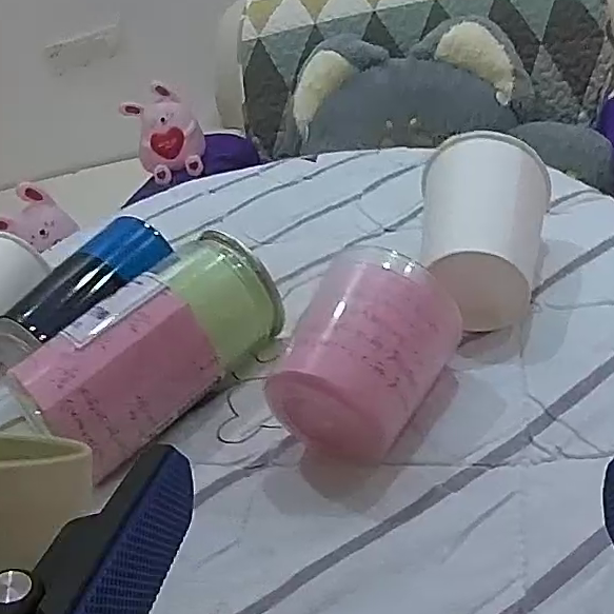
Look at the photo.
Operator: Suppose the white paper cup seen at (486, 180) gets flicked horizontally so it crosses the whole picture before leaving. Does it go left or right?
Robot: left
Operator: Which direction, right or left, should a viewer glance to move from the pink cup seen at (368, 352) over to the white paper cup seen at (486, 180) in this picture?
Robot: right
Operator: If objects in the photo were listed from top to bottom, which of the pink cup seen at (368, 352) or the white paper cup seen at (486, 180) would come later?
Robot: the pink cup
